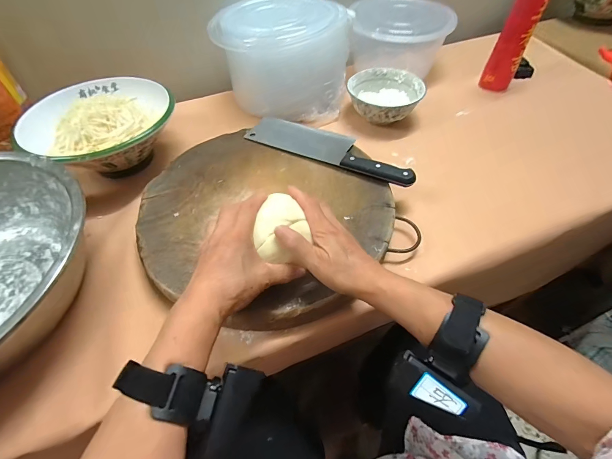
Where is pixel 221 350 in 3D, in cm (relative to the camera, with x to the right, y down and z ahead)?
(-9.7, 13.9, 35.4)

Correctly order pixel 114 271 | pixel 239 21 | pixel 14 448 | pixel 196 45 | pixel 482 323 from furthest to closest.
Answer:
1. pixel 196 45
2. pixel 239 21
3. pixel 114 271
4. pixel 14 448
5. pixel 482 323

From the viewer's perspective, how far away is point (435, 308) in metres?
0.277

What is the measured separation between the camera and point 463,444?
15.35 inches

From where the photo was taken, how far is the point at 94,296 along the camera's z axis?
0.384 metres

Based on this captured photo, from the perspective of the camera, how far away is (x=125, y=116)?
49.5 cm

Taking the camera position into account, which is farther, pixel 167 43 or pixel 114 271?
pixel 167 43

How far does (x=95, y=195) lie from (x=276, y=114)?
356mm

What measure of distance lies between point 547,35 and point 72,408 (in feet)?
4.620

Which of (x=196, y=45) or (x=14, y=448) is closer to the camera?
(x=14, y=448)

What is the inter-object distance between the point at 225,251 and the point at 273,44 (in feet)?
1.471

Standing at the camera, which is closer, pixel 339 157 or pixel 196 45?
pixel 339 157

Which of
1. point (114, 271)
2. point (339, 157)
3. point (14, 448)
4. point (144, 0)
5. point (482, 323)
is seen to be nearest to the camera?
point (482, 323)

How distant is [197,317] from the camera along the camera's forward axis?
0.840 ft

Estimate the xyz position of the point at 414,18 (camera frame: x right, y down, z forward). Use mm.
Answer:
(233, -451, 658)

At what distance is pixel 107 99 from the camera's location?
49.8cm

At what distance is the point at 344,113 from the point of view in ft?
2.108

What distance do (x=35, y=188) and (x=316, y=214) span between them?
41.3cm

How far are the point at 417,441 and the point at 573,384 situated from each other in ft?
0.752

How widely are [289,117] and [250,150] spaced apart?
161 millimetres

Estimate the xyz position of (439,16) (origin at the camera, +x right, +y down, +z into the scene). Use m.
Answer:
(0.285, -0.454, 0.655)

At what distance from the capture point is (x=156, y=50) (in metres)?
0.827

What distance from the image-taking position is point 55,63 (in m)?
0.659
